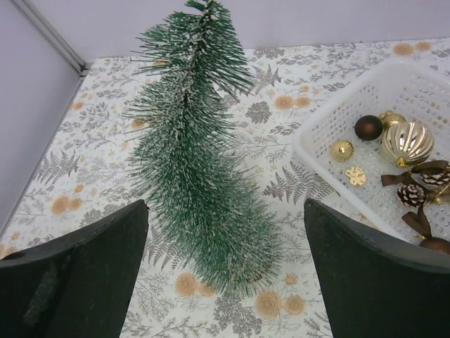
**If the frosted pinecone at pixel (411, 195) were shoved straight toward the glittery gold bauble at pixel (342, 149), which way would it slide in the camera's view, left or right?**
Left.

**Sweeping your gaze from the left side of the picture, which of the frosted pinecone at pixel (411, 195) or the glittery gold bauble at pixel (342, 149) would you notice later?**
The frosted pinecone.

